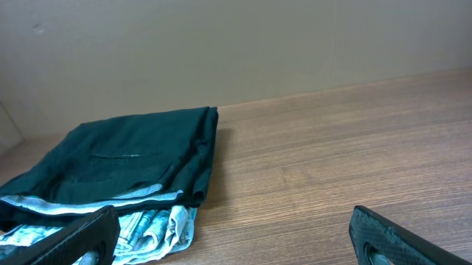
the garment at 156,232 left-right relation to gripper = Left.
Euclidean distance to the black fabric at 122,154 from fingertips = 325mm.
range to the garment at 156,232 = 270mm.
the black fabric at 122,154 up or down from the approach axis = Down.
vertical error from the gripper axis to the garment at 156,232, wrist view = 148mm down.
